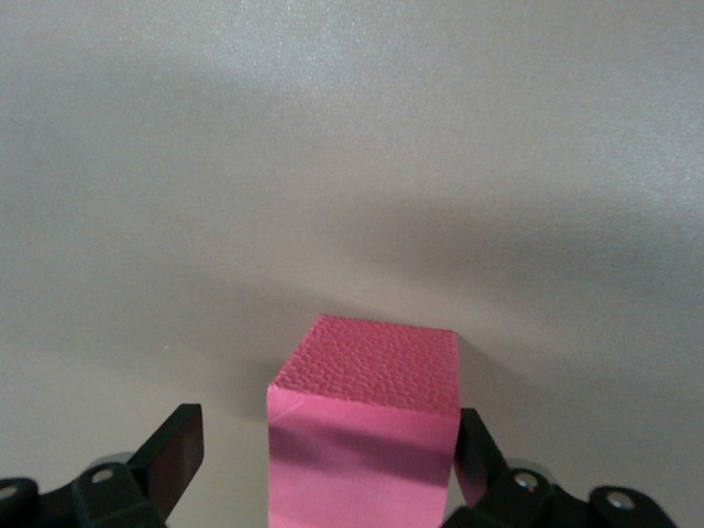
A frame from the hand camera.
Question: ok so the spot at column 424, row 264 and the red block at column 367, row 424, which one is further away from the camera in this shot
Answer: The spot at column 424, row 264 is further away.

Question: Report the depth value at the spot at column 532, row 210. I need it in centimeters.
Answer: It's about 16.3 cm away.

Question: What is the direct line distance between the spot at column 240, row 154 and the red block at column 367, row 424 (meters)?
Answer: Roughly 0.116 m in a straight line.

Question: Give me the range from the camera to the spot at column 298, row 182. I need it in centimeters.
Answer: Close to 17.4 cm.

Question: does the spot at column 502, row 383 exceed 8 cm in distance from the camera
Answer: Yes.

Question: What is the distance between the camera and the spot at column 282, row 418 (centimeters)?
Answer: 13.4 cm from the camera.

